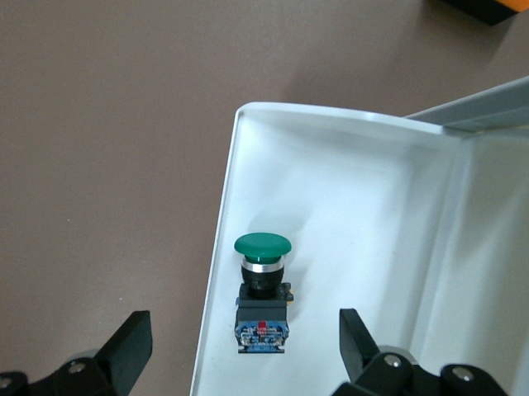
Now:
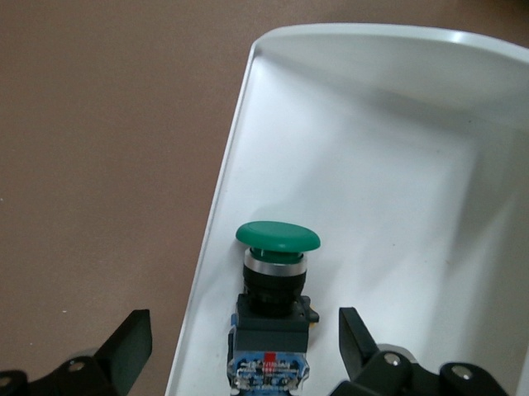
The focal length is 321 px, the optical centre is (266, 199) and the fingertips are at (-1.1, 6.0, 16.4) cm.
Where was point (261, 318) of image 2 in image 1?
[255, 299]
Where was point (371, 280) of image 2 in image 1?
[336, 269]
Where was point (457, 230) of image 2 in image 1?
[400, 229]
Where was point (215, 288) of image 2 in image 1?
[227, 279]
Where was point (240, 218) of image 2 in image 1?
[238, 231]
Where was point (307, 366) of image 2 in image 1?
[287, 329]
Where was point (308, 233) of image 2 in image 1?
[283, 241]
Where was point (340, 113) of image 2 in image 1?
[305, 151]
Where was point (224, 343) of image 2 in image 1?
[233, 316]
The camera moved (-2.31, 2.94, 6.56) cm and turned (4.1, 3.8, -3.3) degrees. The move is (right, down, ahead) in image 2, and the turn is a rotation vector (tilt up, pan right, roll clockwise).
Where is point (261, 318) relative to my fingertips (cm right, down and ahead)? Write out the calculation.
Same point in image 1: (255, 299)
Lens distortion: small
Without the rotation = (255, 299) rotated by (-4.1, -3.8, 3.3) degrees = (226, 324)
Parallax in x = 226 − 261 = -35 px
Pixels from centre = 226 − 266 = -40 px
Depth = (focal length × move right − pixels from centre × move ahead) / parallax = (321 × (-2.31) − (-40) × 6.56) / (-35) = (-741.51 − (-262.4)) / (-35) = -479.11 / (-35) = 13.7 cm
Right of the camera = (x − centre x) × depth / focal length = (261 − 266) × 13.7 / 321 = -0.2 cm
Down from the camera = (y − centre y) × depth / focal length = (318 − 199) × 13.7 / 321 = 5.1 cm
From the fingertips = (right, down, depth) − fingertips = (-0.2, 5.1, 13.7) − (-1.1, 6.0, 16.4) = (0.9, -0.9, -2.7) cm
Between the fingers? maybe
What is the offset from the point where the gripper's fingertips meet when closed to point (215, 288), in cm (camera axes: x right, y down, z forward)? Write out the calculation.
Same point in image 1: (227, 279)
Lens distortion: small
Without the rotation = (227, 279) rotated by (-4.1, -3.8, 3.3) degrees = (199, 302)
Parallax in x = 199 − 215 = -16 px
Pixels from centre = 199 − 266 = -67 px
Depth = (focal length × move right − pixels from centre × move ahead) / parallax = (321 × (-2.31) − (-67) × 6.56) / (-16) = (-741.51 − (-439.52)) / (-16) = -301.99 / (-16) = 18.9 cm
Right of the camera = (x − centre x) × depth / focal length = (215 − 266) × 18.9 / 321 = -3.0 cm
Down from the camera = (y − centre y) × depth / focal length = (288 − 199) × 18.9 / 321 = 5.2 cm
From the fingertips = (right, down, depth) − fingertips = (-3.0, 5.2, 18.9) − (-1.1, 6.0, 16.4) = (-1.9, -0.8, 2.5) cm
Between the fingers? no
